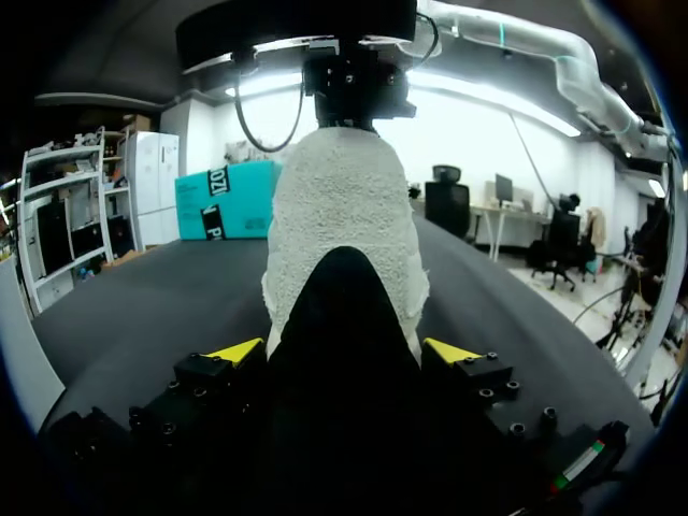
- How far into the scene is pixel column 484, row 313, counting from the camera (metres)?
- It's about 0.17 m away.
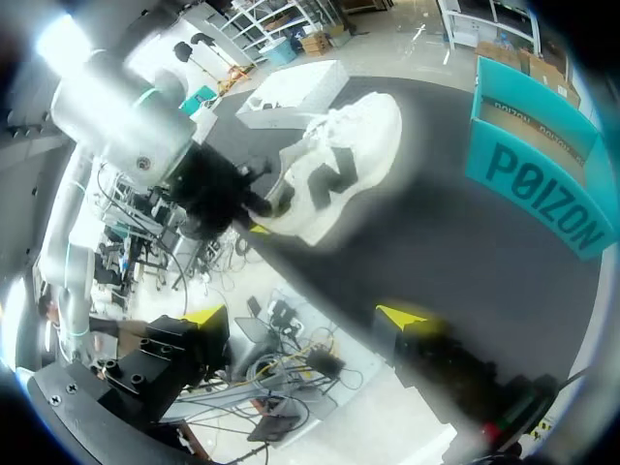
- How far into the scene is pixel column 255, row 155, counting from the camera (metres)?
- It's about 0.69 m away.
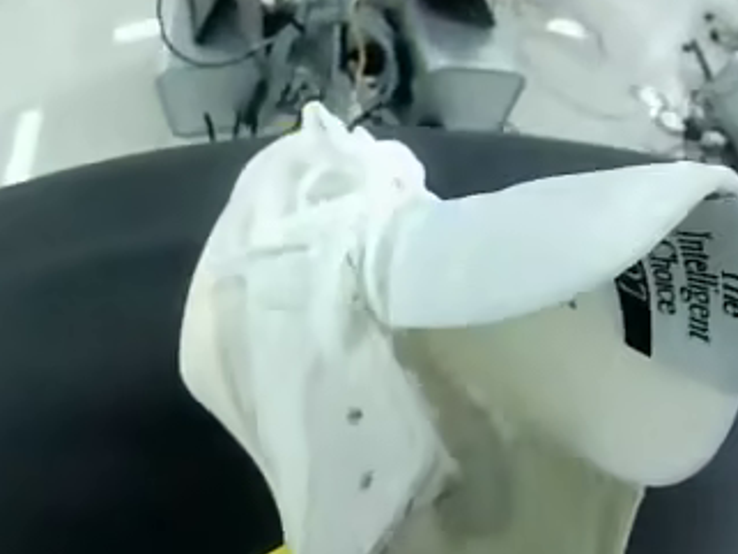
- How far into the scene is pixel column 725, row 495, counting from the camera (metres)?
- It's about 0.22 m away.
